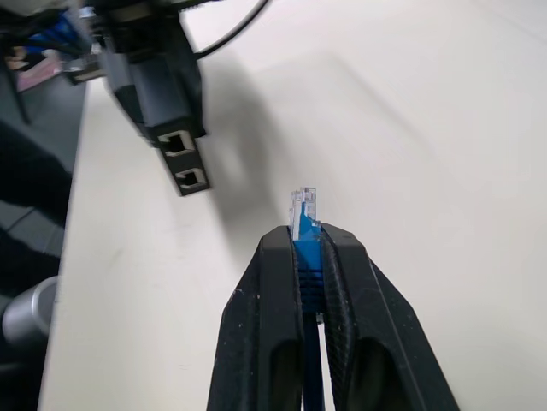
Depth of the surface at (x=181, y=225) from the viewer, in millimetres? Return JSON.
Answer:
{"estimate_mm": 228}
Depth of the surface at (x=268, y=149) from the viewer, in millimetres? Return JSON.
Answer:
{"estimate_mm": 251}
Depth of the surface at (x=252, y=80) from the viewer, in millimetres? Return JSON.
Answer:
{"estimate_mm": 302}
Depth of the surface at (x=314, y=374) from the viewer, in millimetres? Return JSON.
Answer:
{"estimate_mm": 74}
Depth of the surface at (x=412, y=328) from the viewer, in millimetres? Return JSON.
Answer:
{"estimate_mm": 62}
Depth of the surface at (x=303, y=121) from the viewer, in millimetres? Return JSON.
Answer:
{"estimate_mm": 261}
